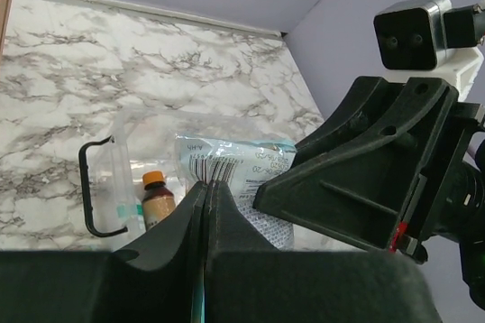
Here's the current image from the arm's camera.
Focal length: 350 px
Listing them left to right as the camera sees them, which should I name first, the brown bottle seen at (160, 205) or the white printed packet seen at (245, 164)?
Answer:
The brown bottle.
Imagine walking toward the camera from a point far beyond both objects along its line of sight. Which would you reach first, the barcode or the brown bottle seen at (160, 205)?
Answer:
The brown bottle.
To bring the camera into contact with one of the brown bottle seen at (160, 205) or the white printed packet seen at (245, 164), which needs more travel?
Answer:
The brown bottle.
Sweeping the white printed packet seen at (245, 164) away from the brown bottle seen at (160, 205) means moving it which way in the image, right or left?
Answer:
Right.
